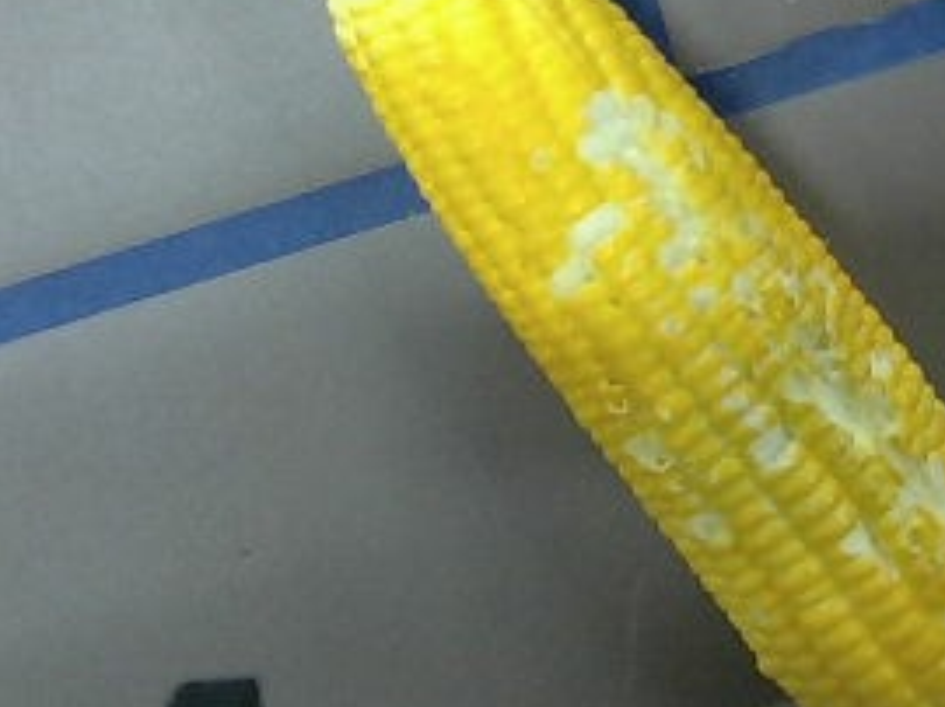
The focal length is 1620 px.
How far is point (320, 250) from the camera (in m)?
0.297
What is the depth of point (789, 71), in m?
0.292
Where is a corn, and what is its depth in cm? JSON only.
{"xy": [698, 327], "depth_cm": 24.9}
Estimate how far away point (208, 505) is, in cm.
30.2
